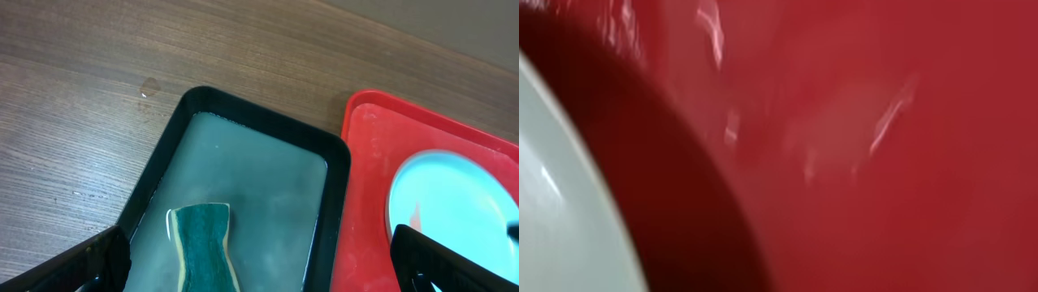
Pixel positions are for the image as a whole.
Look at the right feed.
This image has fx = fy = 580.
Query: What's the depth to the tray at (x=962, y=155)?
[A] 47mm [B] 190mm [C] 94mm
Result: [C] 94mm
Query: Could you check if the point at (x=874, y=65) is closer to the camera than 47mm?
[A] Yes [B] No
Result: [B] No
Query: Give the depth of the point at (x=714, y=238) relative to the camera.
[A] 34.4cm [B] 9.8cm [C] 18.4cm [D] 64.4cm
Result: [B] 9.8cm
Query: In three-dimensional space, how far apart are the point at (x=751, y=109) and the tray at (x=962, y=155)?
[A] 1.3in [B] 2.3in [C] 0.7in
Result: [A] 1.3in
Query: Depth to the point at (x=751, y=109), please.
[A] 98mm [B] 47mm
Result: [A] 98mm
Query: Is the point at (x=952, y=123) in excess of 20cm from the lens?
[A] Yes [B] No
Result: [B] No
